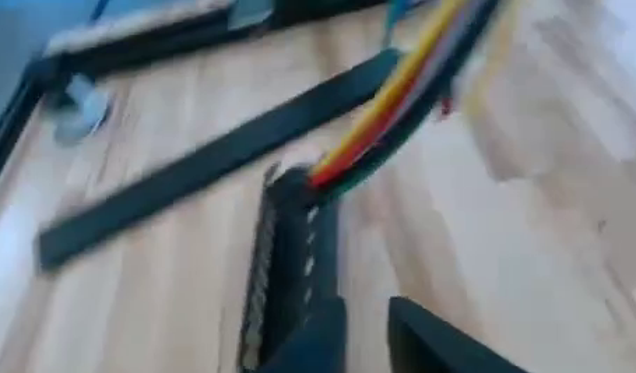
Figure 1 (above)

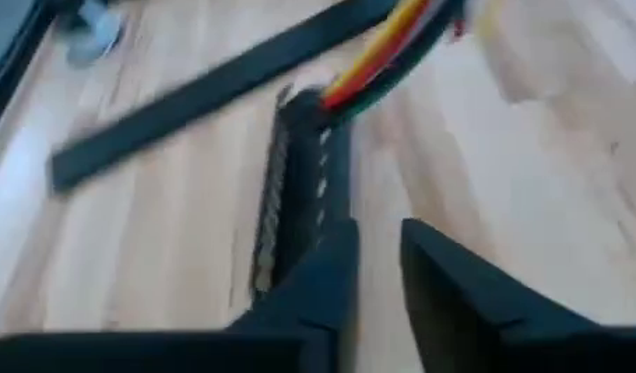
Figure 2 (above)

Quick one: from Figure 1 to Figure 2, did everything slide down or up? up
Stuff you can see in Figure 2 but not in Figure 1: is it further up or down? down
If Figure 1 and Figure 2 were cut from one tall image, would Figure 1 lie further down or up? up
